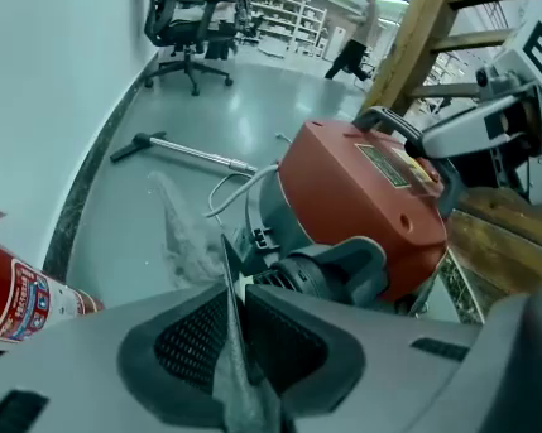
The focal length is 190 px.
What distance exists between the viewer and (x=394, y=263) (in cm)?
13.5

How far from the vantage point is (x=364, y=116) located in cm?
19.9

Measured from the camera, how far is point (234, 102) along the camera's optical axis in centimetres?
111.5

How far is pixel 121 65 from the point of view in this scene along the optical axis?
60.9cm

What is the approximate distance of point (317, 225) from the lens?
0.162m

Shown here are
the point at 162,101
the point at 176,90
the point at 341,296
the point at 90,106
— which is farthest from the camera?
the point at 176,90

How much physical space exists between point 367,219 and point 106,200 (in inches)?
26.98

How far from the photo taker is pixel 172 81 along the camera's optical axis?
112.3 cm

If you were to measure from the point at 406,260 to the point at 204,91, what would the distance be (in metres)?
1.467

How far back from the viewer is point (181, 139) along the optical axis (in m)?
0.752

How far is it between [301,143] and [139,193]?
0.580 meters

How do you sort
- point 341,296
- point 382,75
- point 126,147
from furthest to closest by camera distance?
1. point 382,75
2. point 126,147
3. point 341,296

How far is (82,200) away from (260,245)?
2.015 ft

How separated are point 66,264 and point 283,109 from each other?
1.451 meters

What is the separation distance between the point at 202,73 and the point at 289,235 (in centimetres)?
182.9

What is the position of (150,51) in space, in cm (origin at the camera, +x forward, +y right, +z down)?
(111.8, -103.4, -150.8)

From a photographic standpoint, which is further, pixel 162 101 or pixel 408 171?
pixel 162 101

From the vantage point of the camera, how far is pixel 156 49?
4.233 ft

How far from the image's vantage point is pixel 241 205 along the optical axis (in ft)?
2.096

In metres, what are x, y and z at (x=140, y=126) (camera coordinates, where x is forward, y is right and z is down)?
(0.724, -0.626, -0.436)

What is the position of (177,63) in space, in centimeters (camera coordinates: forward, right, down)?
(102.0, -64.9, -112.8)

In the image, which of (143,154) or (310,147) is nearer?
(310,147)

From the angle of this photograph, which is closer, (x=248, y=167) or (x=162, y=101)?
(x=248, y=167)
